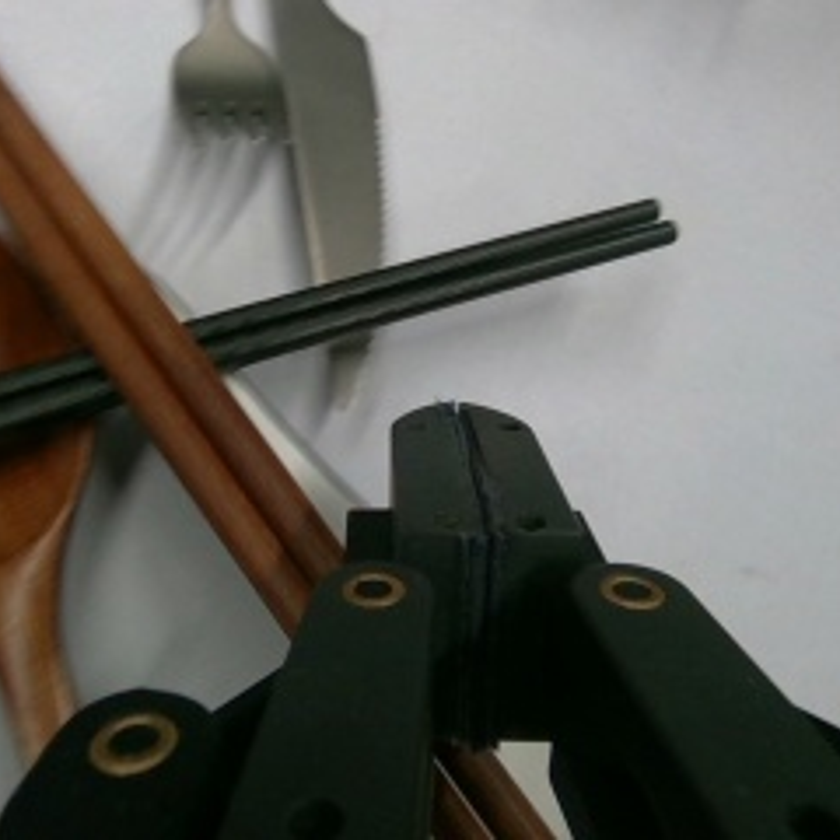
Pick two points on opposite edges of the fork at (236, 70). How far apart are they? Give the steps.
True span ≈ 2.2 cm
Endpoints: (173, 70), (274, 70)
Span in pixels = 274 - 173 = 101 px
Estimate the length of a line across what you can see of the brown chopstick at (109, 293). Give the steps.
True span ≈ 1.3 cm
Endpoints: (76, 318), (141, 271)
Span in pixels = √((141 - 76)² + (318 - 271)²) = 80 px
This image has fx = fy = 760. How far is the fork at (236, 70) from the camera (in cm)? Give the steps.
Depth = focal length × true span / span in pixels = 760 × 2.2 / 101 = 16.6 cm
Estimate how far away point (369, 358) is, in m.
0.147
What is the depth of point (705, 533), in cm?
14.5
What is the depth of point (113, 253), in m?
0.127
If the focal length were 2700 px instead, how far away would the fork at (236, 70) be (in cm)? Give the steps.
Depth = focal length × true span / span in pixels = 2700 × 2.2 / 101 = 58.8 cm
